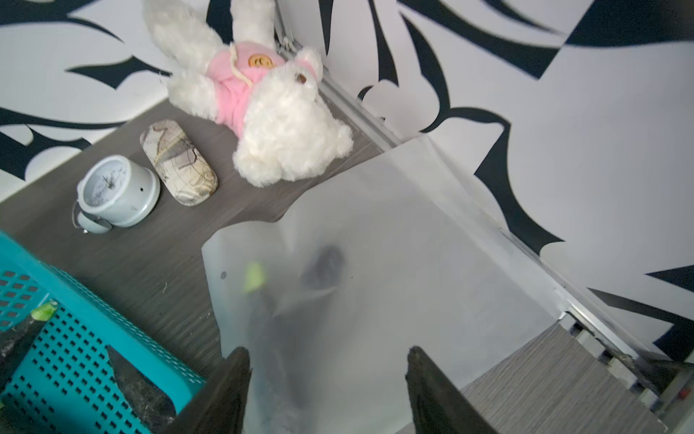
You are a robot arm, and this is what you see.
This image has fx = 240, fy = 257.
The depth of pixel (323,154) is 28.4 cm.
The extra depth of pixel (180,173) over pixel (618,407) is 10.9 cm.
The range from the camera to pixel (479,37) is 21.2 cm.
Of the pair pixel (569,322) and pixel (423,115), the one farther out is pixel (423,115).
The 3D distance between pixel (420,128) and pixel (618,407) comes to 32.3 cm.
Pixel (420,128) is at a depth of 33.6 cm.
